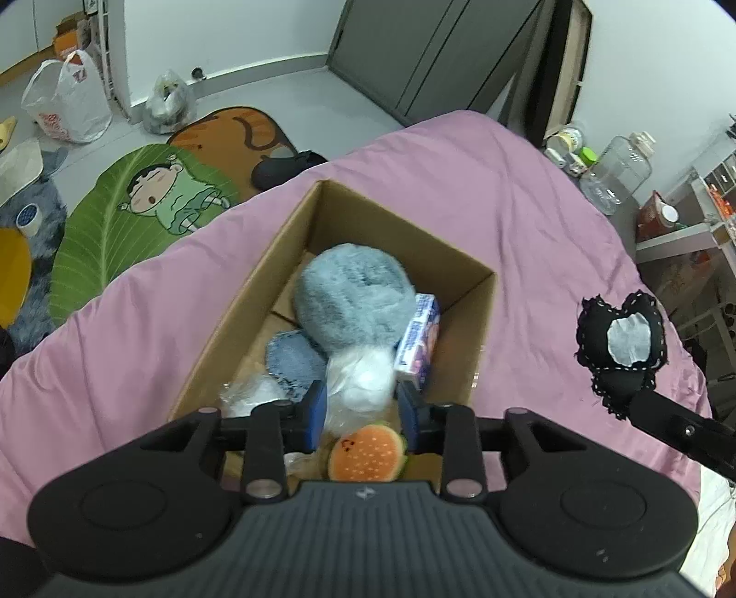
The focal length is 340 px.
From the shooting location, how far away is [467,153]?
0.461m

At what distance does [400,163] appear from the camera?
0.412 m

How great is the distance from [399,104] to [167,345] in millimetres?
1356

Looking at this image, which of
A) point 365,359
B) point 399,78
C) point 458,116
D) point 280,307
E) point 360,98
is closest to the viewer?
point 365,359

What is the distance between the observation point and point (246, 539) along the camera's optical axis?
0.147 ft

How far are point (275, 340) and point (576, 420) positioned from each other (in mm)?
337

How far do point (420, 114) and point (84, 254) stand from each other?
125.9 centimetres

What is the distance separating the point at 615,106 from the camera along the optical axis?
0.686 meters

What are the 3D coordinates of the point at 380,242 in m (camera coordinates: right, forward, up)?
(0.013, 0.269, 0.051)

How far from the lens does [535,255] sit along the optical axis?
42.0 cm

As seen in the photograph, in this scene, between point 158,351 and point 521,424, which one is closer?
point 521,424

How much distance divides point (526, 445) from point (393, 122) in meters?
1.425

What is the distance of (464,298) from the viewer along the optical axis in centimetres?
27.8

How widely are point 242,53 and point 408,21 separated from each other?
63.9cm

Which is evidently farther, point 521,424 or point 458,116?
point 458,116

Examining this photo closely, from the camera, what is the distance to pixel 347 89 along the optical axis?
1286mm

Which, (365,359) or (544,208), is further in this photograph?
(544,208)

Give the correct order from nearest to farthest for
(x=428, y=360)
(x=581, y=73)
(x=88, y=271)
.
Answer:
(x=428, y=360) < (x=88, y=271) < (x=581, y=73)

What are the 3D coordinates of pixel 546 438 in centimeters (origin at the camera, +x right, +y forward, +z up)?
(5.0, 7.9, -3.6)

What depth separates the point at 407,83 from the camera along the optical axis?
1.151 meters

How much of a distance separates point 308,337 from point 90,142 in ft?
3.820

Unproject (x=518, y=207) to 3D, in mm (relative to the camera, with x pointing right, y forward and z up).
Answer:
(223, 445, 143)

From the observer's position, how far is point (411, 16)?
932mm
